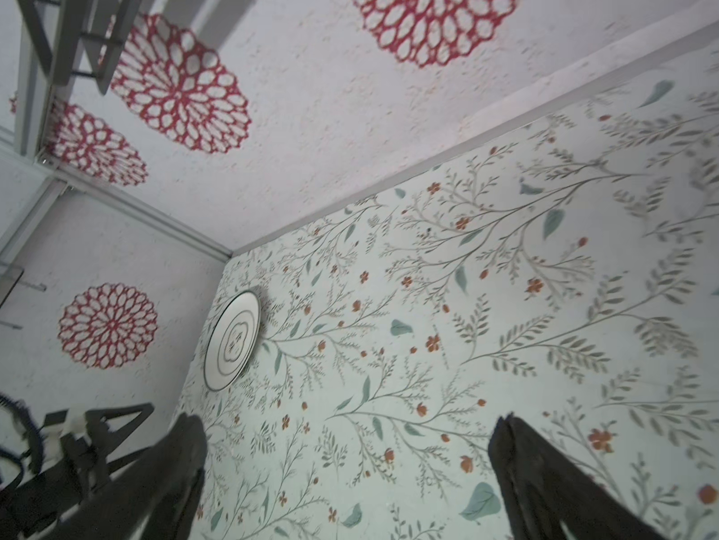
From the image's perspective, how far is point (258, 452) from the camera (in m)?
0.43

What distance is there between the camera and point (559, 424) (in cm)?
22.7

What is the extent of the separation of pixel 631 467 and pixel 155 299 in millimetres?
849

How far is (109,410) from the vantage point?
41.5 cm

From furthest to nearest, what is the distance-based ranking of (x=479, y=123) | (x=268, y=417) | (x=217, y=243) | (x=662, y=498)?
(x=217, y=243), (x=268, y=417), (x=479, y=123), (x=662, y=498)

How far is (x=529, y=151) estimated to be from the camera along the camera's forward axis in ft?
1.10

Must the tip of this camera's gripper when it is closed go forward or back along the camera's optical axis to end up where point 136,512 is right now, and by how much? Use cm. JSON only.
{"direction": "back", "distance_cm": 3.0}

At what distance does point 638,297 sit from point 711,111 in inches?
6.13

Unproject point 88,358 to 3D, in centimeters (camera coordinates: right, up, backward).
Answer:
(-55.9, -17.0, -61.2)

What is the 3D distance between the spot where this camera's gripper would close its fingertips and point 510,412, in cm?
20.6

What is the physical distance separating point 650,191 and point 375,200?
12.55 inches

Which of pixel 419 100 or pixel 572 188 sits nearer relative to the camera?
pixel 572 188

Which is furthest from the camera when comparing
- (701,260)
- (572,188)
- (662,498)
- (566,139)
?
(566,139)

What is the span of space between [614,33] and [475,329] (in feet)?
1.04

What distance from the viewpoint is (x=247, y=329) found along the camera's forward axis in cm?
57.2

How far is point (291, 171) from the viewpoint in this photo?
546 millimetres

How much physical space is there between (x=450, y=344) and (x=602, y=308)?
0.412ft

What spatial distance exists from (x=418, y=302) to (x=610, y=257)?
0.17 metres

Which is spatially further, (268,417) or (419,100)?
(268,417)

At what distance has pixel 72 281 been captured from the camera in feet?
2.00

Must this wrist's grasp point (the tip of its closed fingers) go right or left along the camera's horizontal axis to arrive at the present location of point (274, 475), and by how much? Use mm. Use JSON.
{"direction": "left", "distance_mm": 109}

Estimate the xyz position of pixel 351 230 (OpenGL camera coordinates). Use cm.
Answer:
(-1.3, 6.0, -48.9)

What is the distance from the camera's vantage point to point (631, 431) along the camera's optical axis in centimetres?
20.2

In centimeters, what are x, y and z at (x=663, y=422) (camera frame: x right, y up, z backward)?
(19.1, -8.9, -19.5)

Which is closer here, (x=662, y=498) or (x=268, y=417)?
(x=662, y=498)

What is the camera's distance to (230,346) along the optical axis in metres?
0.59

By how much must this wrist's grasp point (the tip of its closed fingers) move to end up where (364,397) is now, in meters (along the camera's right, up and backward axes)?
(0.007, -0.086, -0.251)
